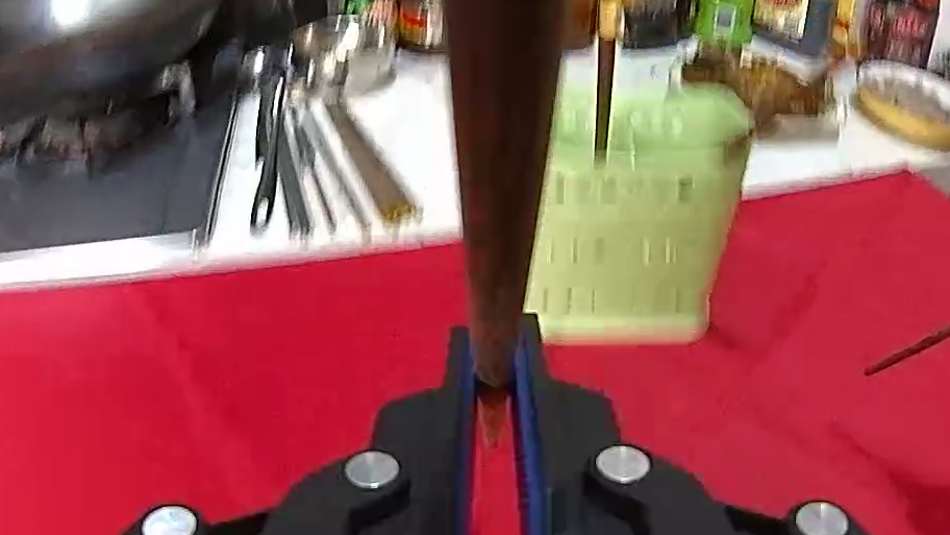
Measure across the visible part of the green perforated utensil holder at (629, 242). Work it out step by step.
Actual span ≈ 15.7 cm
Opposite edges: (620, 340), (657, 98)
Span in the image = √((657 - 620)² + (340 - 98)²) = 245 px
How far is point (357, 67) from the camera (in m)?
0.691
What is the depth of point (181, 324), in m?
0.385
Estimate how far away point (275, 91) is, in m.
0.680
